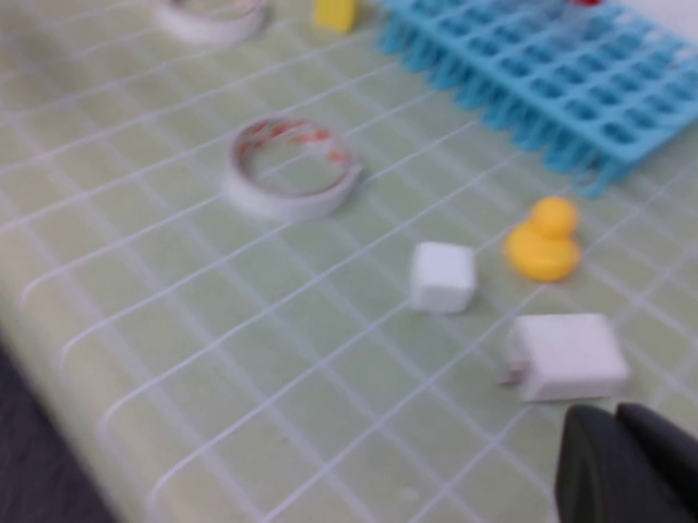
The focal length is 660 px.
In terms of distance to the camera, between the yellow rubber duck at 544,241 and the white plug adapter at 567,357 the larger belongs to the yellow rubber duck.
